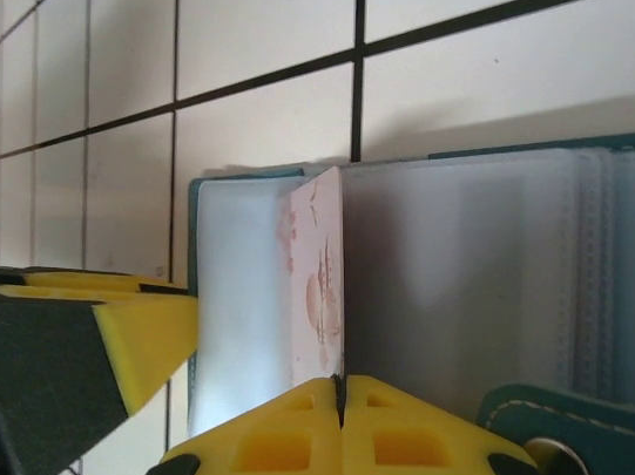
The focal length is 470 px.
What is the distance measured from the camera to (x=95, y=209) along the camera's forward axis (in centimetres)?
25.5

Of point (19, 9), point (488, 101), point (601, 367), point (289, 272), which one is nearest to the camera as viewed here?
point (601, 367)

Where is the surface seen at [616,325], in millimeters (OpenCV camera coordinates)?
(52, 15, 78)

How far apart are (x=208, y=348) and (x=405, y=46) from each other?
0.374 ft

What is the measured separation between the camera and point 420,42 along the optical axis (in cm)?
11.2

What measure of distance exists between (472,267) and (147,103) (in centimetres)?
17.3

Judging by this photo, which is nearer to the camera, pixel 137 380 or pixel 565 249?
pixel 565 249

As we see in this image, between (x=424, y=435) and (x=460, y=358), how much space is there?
33mm

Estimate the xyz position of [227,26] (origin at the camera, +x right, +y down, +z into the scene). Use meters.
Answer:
(-0.033, -0.077, 0.168)

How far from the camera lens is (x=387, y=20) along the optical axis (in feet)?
0.39

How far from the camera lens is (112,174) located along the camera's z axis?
239mm

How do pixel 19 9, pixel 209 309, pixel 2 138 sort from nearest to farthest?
pixel 209 309
pixel 19 9
pixel 2 138

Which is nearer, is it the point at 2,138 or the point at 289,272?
the point at 289,272

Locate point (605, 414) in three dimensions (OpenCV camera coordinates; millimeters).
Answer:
(39, 24, 61)

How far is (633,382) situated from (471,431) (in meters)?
0.03

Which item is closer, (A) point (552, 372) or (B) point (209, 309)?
(A) point (552, 372)

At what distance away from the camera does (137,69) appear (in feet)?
0.72

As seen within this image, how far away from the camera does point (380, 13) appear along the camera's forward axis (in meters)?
0.12

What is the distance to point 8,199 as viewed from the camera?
38.3 cm

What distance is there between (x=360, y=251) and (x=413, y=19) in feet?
0.20

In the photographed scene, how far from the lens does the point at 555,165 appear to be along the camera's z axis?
8.2 cm

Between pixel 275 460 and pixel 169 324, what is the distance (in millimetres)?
91

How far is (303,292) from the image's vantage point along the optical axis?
0.401ft
